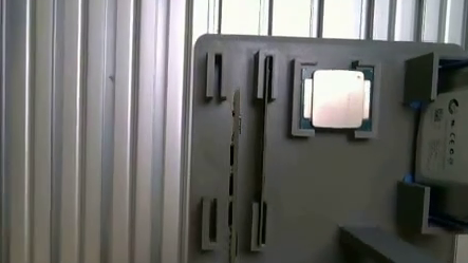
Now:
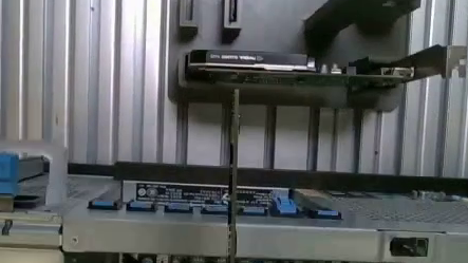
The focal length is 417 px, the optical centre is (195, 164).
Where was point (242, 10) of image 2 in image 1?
[270, 216]
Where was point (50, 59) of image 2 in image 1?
out of view
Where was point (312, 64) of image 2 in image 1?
out of view
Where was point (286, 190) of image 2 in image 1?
out of view
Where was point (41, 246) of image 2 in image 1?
out of view
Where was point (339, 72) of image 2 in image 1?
out of view
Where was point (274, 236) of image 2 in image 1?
out of view
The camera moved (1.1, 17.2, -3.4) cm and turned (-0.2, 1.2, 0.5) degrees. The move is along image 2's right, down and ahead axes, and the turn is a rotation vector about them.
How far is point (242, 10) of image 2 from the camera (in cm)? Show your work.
In image 1: (270, 216)
Lens distortion: small
Without the rotation = (270, 216) rotated by (0.2, -1.2, -0.5) degrees = (261, 214)
Parallax in y = 214 − 10 = 204 px
Pixels from centre = 214 − 164 = 50 px
Depth = (focal length × move down − pixels from centre × move ahead) / parallax = (417 × 17.2 − 50 × (-3.4)) / 204 = (7172.4 − (-170)) / 204 = 7342.4 / 204 = 36.0 cm
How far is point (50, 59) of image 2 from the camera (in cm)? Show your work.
In image 1: out of view, so can't triangulate
Estimated depth ≈ 36.0 cm
